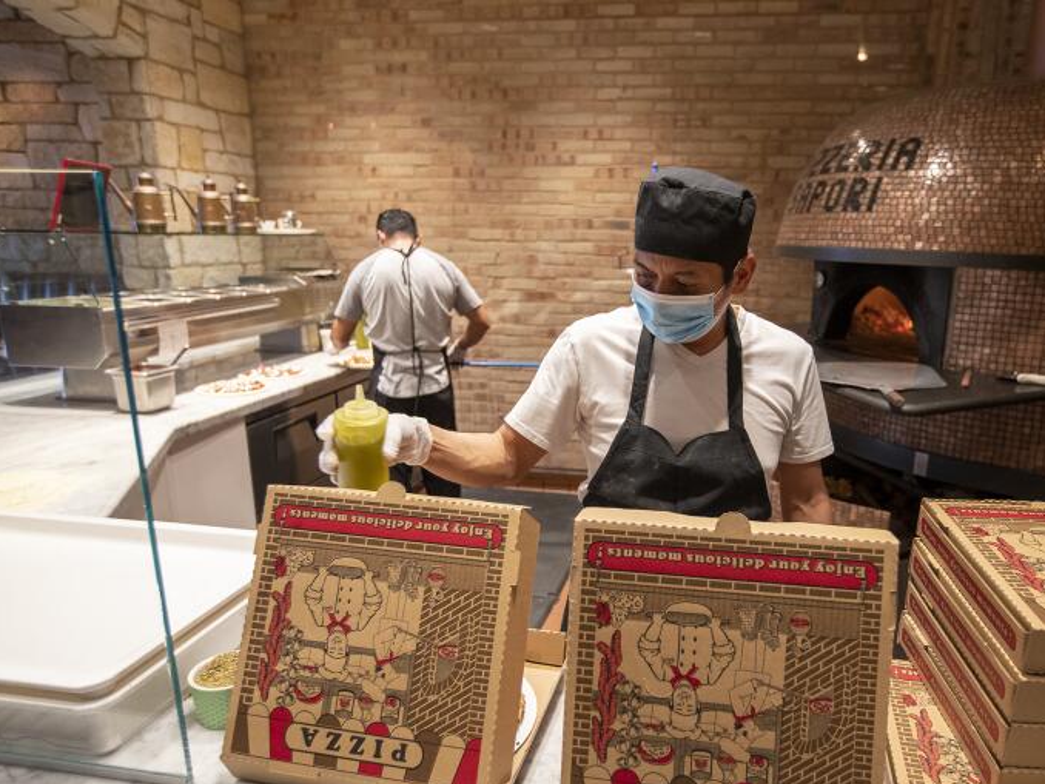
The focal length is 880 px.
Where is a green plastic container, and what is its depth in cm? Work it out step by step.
Location: (359, 444)
Edges: (358, 385), (362, 490)
Apparent size = sqrt((362 - 358)^2 + (490 - 385)^2) = 105 px
Real size: about 14.2 cm
Depth = focal length * real size / apparent size = 880 * 14.2 / 105 = 119.0 cm
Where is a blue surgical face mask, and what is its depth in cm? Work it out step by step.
Location: (677, 313)
Edges: (635, 307), (719, 319)
Apparent size = sqrt((719 - 635)^2 + (319 - 307)^2) = 85 px
Real size: about 13.9 cm
Depth = focal length * real size / apparent size = 880 * 13.9 / 85 = 143.9 cm
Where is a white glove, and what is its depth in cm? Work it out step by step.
Location: (393, 442)
Edges: (321, 450), (430, 436)
Apparent size = sqrt((430 - 321)^2 + (450 - 436)^2) = 110 px
Real size: about 16.5 cm
Depth = focal length * real size / apparent size = 880 * 16.5 / 110 = 132.0 cm
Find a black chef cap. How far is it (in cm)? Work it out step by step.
Location: (694, 217)
Edges: (638, 204), (749, 230)
Apparent size = sqrt((749 - 638)^2 + (230 - 204)^2) = 114 px
Real size: about 18.0 cm
Depth = focal length * real size / apparent size = 880 * 18.0 / 114 = 138.9 cm
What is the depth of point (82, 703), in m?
1.05
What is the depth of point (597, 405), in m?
1.53
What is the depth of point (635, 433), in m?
1.48
